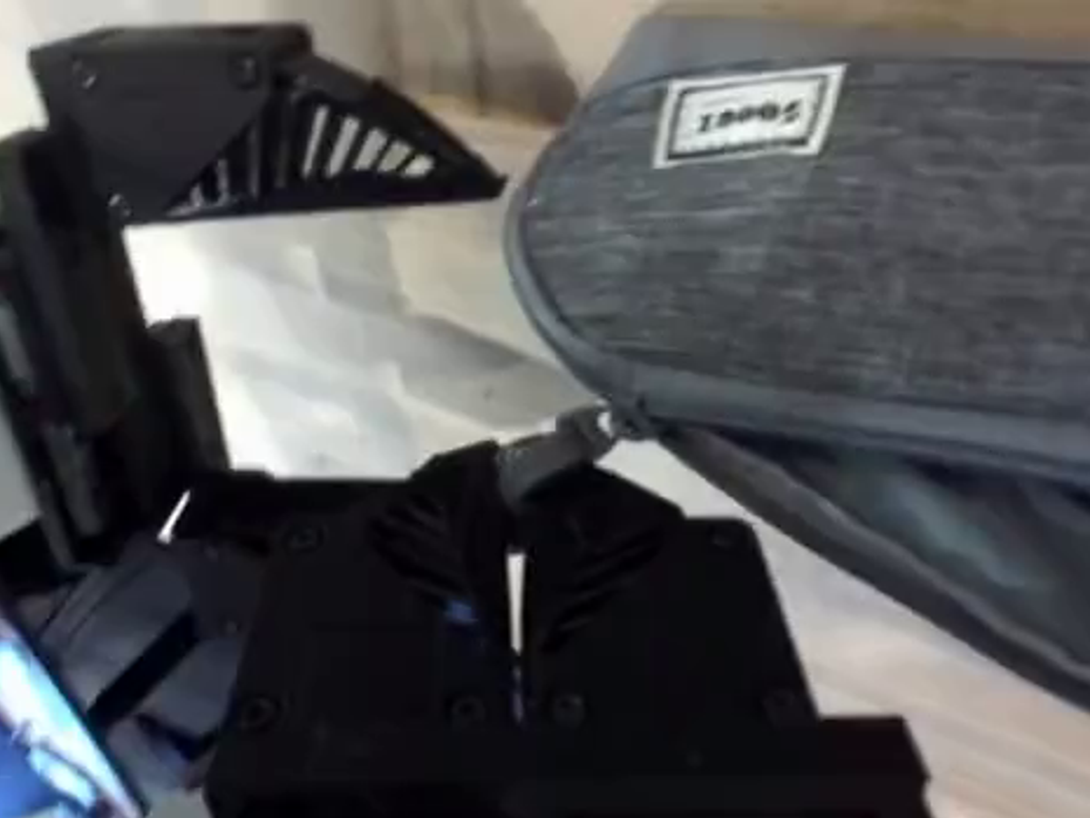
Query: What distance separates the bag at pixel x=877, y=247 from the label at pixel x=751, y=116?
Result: ~4.4 cm
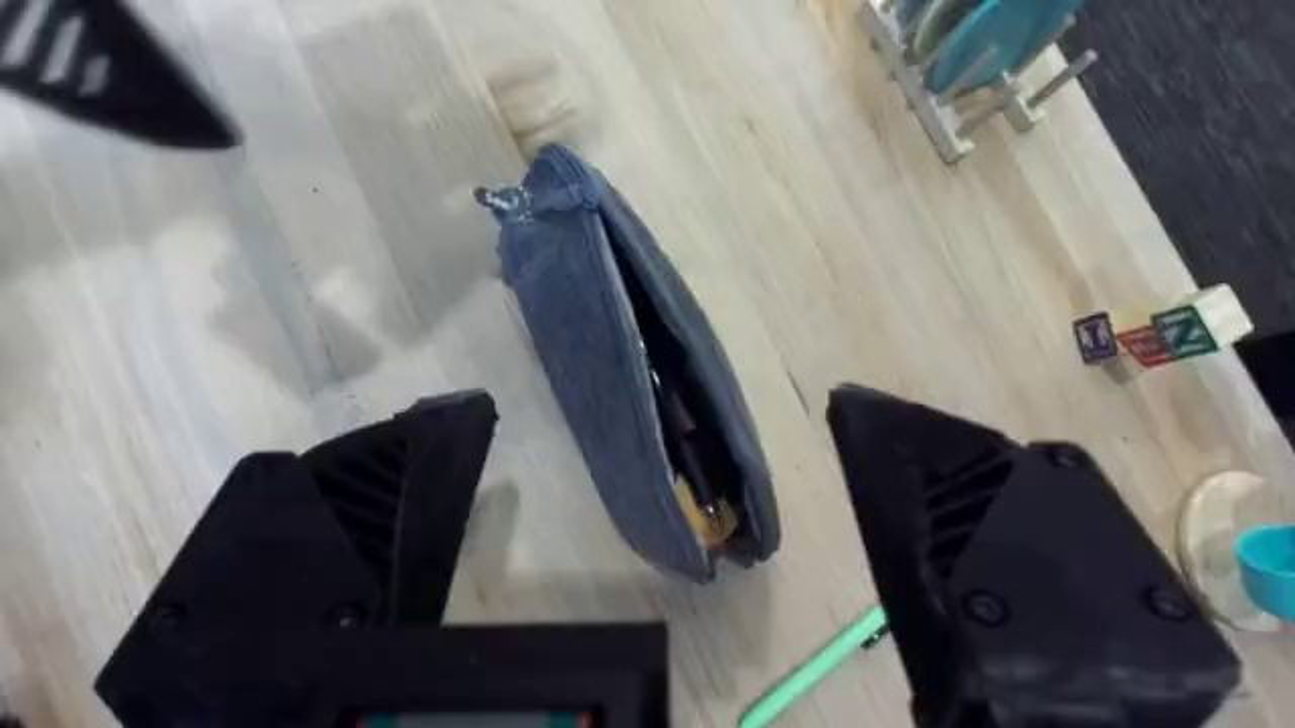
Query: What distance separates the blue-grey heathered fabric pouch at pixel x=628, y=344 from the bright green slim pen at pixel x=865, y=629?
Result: ~21.7 cm
